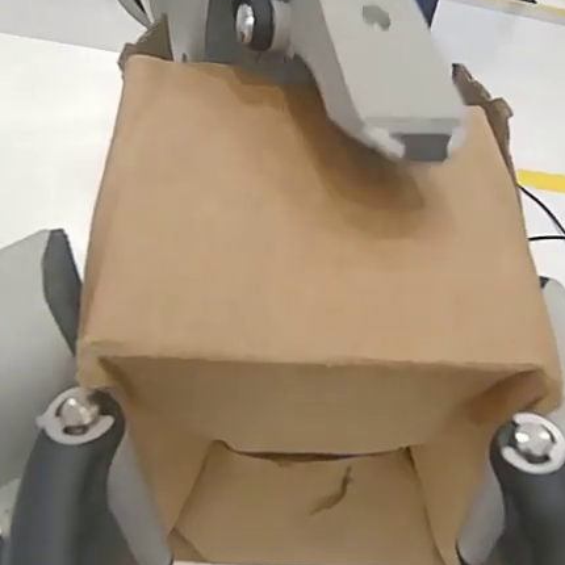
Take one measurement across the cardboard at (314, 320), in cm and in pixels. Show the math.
Physical size: about 7.4 cm
Opposite edges: (86, 280), (557, 364)
Apparent size = sqrt((557 - 86)^2 + (364 - 280)^2) = 478 px
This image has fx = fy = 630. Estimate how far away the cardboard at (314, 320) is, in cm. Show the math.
Depth = focal length * physical size / apparent size = 630 * 7.4 / 478 = 9.8 cm
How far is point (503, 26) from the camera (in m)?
2.828
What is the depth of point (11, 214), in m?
0.380
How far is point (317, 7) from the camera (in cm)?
11.5
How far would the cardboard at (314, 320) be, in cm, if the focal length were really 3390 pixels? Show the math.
Depth = focal length * physical size / apparent size = 3390 * 7.4 / 478 = 52.5 cm
